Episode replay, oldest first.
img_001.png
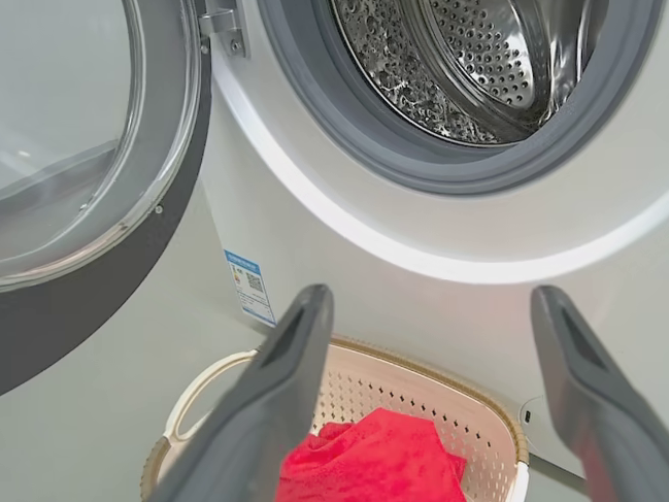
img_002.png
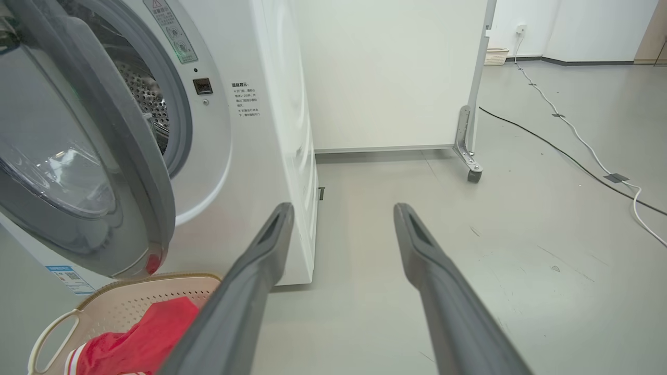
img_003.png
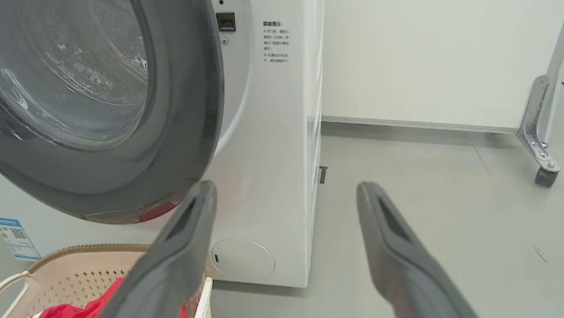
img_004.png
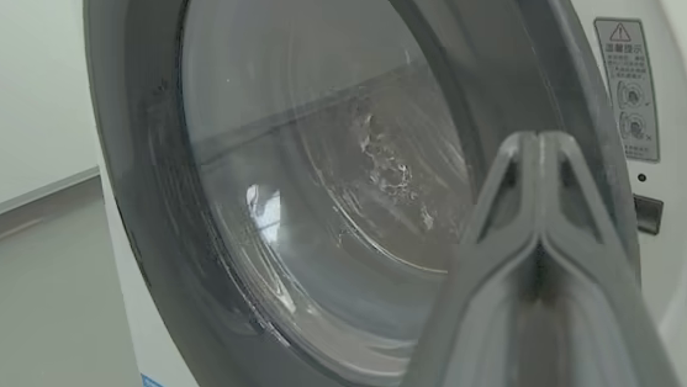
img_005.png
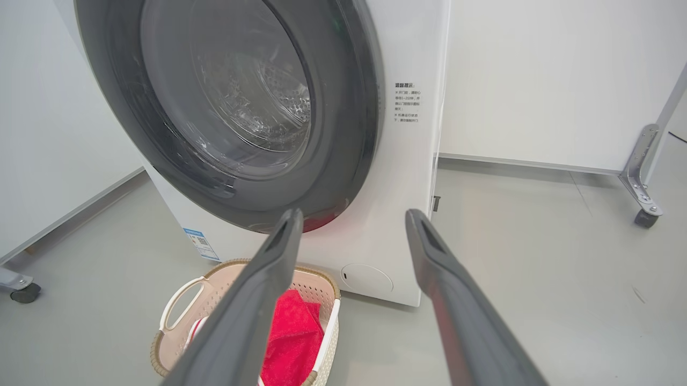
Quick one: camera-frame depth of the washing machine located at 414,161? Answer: Looks like 33.2 cm.
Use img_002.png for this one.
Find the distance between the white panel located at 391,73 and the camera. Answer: Looks like 84.2 cm.
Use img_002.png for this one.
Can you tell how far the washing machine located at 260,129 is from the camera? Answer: That's 35.7 cm.
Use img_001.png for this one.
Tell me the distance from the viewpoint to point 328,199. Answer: Roughly 51.2 cm.
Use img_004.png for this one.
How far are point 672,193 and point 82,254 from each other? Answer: ~106.1 cm
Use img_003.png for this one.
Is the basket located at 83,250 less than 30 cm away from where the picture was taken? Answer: No.
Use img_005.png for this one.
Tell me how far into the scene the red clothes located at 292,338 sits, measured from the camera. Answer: 42.3 cm or so.
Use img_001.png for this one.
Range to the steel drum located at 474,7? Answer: The depth is 66.8 cm.
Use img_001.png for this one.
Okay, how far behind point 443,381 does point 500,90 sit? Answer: Estimated 24.7 cm.
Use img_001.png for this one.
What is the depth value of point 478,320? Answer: It's roughly 44.1 cm from the lens.
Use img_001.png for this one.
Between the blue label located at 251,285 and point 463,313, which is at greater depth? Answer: It's the blue label located at 251,285.
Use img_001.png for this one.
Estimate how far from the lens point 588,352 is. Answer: Looks like 8.0 cm.
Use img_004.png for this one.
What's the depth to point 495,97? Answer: I'd say 21.6 cm.
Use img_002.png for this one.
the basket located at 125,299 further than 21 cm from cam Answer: Yes.
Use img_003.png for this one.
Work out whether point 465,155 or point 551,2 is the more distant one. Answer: I think point 465,155.
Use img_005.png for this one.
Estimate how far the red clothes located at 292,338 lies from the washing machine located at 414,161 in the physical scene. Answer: Approximately 33.6 cm.
